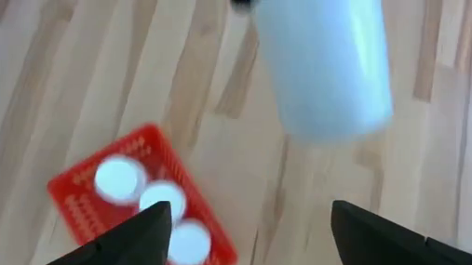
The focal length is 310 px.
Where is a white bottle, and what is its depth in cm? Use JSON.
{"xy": [321, 35], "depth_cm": 8.9}
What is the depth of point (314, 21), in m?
0.09
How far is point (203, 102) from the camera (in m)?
0.35
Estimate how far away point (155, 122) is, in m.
0.34
